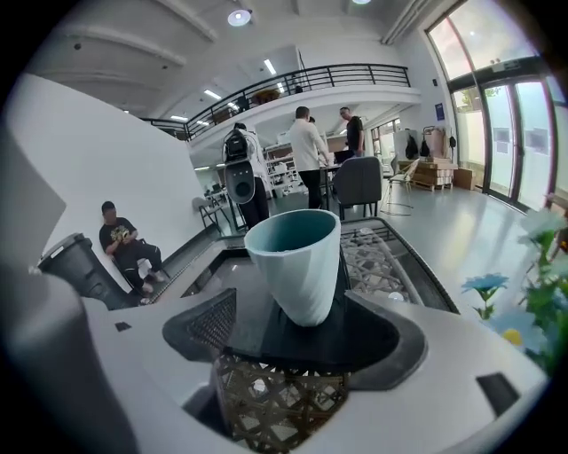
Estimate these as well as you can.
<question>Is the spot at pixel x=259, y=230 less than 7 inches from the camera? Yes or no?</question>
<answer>Yes.</answer>
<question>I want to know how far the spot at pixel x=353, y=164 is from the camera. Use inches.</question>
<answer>~37.2 inches.</answer>
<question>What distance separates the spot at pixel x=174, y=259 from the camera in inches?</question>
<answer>~74.4 inches.</answer>
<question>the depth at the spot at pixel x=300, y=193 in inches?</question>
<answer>~161.3 inches.</answer>
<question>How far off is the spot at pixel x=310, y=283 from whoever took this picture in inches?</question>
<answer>~3.9 inches.</answer>
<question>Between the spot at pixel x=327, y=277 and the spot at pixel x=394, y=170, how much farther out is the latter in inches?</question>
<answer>~66.5 inches.</answer>
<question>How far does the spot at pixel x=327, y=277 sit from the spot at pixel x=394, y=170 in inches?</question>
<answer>~104.8 inches.</answer>
